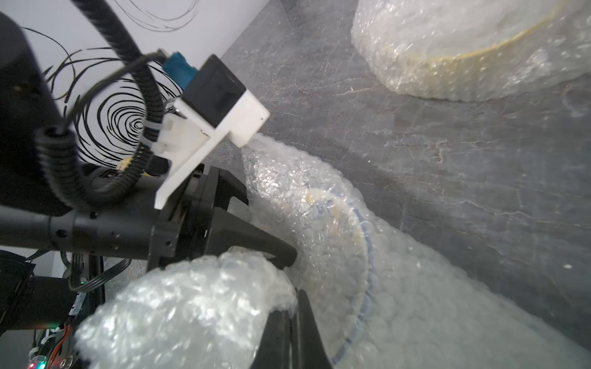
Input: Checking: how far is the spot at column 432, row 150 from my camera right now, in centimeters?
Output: about 18.4 cm
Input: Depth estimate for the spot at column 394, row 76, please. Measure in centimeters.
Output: about 16.9 cm
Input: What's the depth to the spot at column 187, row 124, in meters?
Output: about 0.132 m
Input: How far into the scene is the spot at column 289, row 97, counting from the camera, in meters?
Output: about 0.316 m
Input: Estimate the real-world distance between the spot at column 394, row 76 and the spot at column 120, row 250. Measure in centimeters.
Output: about 23.4 cm
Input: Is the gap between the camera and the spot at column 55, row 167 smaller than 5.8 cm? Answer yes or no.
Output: no
